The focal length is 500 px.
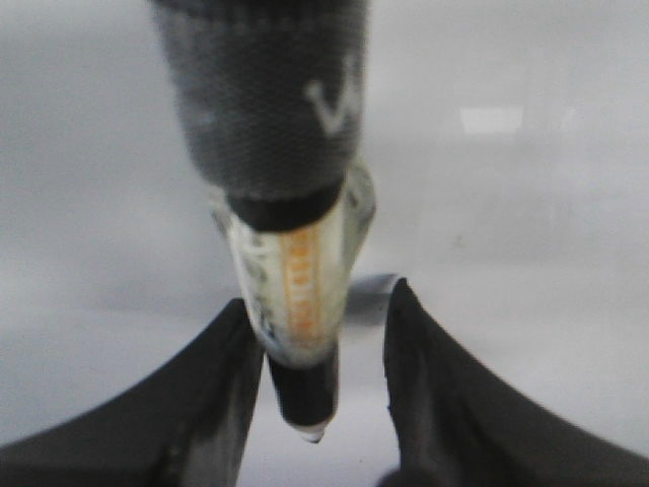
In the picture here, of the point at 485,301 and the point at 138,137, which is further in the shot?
the point at 485,301

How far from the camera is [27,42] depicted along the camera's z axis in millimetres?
110

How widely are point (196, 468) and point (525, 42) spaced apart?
0.343ft

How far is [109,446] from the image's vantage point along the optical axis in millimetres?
63

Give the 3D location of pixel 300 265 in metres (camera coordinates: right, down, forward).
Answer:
(-0.004, 0.007, 0.073)

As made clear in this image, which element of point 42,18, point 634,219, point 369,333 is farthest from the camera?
point 369,333

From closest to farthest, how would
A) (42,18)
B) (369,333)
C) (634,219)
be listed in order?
(42,18) → (634,219) → (369,333)

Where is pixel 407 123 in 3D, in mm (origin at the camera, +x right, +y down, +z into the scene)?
(20, -24, 121)

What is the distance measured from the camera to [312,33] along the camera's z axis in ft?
0.278

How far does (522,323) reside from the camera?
0.159 m

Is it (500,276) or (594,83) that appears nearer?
(594,83)

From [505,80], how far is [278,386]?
0.084 meters

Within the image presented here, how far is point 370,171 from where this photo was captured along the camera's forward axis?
0.420ft

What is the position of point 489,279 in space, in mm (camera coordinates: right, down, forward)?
(49, 17, 148)

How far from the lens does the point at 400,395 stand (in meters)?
0.110

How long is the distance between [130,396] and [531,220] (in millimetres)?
108

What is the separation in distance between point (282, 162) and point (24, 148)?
76 millimetres

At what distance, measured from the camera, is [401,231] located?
0.454 ft

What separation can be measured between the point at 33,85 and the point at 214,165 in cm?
5.6

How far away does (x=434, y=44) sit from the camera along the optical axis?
0.365 feet

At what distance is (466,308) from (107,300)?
0.109m

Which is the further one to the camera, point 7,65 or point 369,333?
point 369,333

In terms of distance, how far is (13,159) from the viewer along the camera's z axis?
12.5 centimetres
